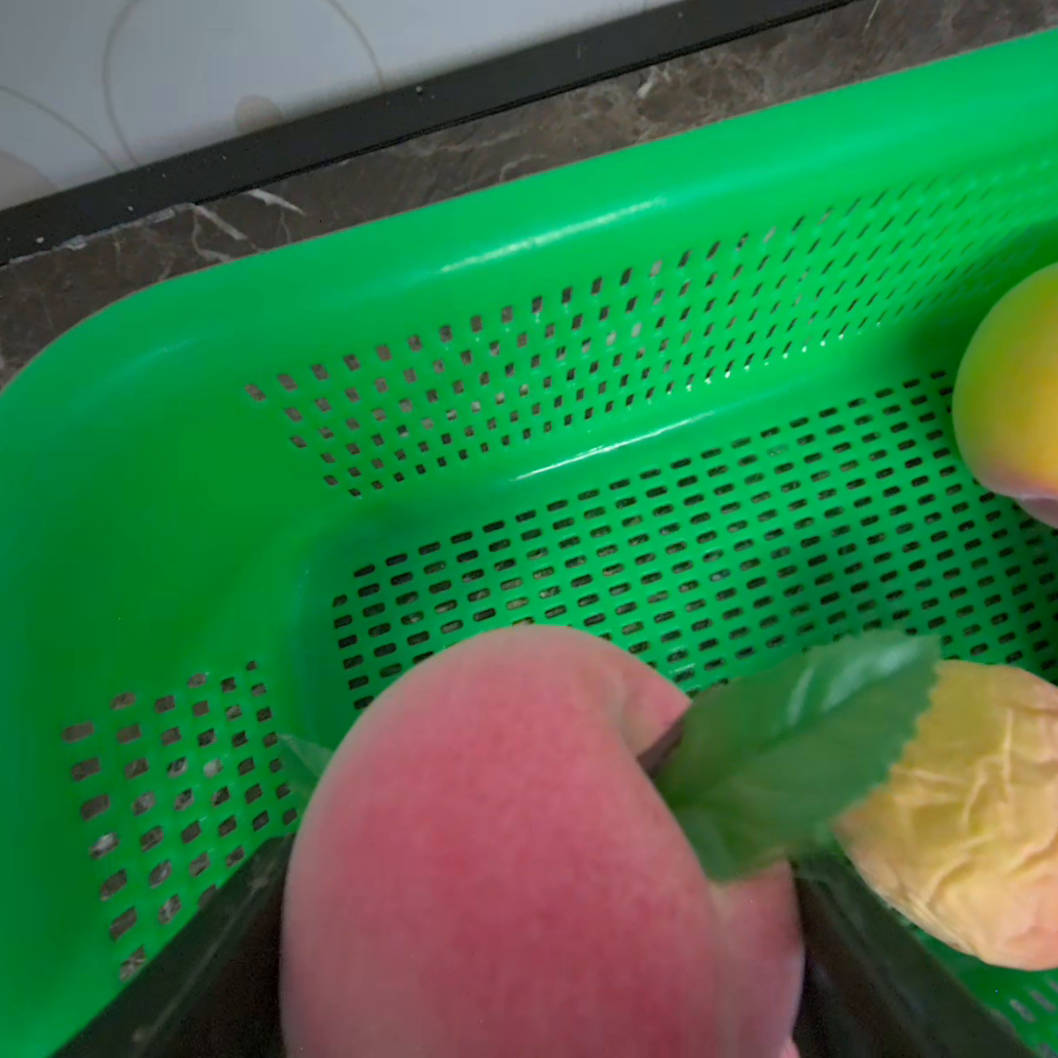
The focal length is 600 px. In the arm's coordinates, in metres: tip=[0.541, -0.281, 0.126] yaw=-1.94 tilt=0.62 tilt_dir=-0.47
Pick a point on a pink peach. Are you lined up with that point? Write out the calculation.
Pink peach: pixel (502, 844)
Spot straight below the gripper: (539, 862)
Error right in the image ≈ -0.006 m
Error up in the image ≈ 0.014 m
Image right, in the arm's axes = (cos(yaw), sin(yaw)) = (cos(-1.94), sin(-1.94)) = (-0.361, -0.933)
Image up, in the arm's axes = (-sin(yaw), cos(yaw)) = (0.933, -0.361)
Move = error right × image right + error up × image up = -0.006 × (-0.361, -0.933) + 0.014 × (0.933, -0.361) = (0.015, 0.001) m
Goal = tip + move = (0.541, -0.281) + (0.015, 0.001) = (0.556, -0.280) m
Distance to move = √(0.015² + 0.001²) = 0.015 m
Lined up (within 0.02 m)? 0.015 < 0.02, so yes
